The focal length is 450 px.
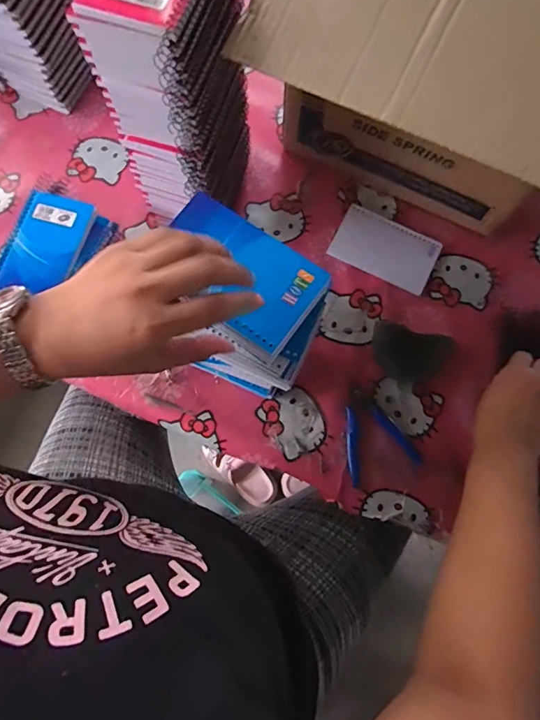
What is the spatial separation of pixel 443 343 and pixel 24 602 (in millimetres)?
497

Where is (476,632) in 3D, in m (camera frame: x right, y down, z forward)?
(0.146, 0.193, 0.319)

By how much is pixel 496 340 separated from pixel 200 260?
43.1cm

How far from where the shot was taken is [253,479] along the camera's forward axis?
45.62 inches

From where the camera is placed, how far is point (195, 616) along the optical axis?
239 millimetres

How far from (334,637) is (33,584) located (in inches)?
14.84

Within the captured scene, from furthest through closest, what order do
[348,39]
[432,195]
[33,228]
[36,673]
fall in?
[432,195], [33,228], [348,39], [36,673]

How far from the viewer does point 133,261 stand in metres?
0.278

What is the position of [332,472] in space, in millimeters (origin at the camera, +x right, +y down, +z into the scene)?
(72, 130, 520)

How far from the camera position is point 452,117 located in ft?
1.141

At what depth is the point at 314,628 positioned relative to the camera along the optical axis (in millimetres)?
478

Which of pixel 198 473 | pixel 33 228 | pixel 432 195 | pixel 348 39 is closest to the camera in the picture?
pixel 348 39

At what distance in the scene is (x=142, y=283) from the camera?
0.269 metres

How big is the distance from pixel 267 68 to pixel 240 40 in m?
0.034

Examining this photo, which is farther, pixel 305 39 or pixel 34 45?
pixel 34 45

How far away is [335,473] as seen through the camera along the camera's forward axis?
520mm

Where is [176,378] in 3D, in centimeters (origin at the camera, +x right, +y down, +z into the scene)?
(-11.3, 2.2, 54.4)

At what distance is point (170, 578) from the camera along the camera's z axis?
0.838 ft

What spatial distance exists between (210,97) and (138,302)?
27.7 cm

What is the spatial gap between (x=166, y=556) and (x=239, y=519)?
316 mm

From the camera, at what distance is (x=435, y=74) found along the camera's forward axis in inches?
13.68

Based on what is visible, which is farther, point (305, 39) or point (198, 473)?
point (198, 473)

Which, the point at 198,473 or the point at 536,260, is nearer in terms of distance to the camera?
the point at 536,260
